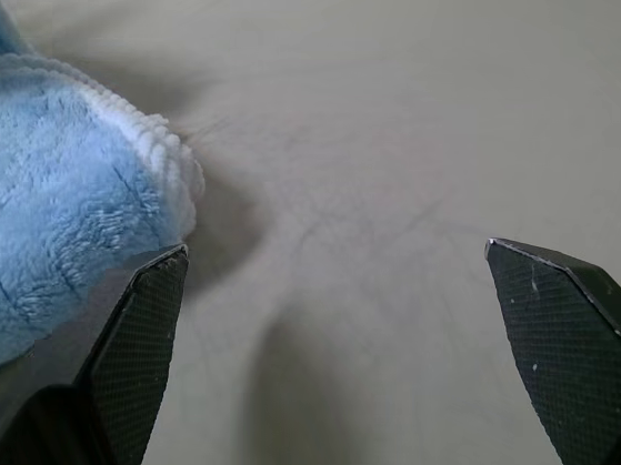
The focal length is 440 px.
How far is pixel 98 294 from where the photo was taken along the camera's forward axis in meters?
0.073

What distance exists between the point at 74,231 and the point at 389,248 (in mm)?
80

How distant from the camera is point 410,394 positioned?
0.096 meters

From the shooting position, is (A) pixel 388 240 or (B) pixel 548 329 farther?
(A) pixel 388 240

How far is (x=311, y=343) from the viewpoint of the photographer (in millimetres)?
107

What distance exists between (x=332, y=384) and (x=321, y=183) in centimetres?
6.6

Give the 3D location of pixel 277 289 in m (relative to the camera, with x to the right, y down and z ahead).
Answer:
(-0.009, 0.015, 0.117)

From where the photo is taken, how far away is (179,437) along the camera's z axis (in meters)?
0.088

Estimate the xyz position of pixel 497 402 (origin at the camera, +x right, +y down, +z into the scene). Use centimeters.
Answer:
(3.8, 3.5, 9.0)

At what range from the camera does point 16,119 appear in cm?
12.0

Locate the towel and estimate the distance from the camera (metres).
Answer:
(47, 189), 0.098 metres

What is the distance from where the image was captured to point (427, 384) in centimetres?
9.7

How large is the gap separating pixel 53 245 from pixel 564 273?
9.2 cm

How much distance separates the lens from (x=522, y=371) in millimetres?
83

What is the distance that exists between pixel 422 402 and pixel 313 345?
0.091ft

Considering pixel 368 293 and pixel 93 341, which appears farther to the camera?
pixel 368 293

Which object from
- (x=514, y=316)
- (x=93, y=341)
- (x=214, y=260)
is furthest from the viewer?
(x=214, y=260)

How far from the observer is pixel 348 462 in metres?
0.089
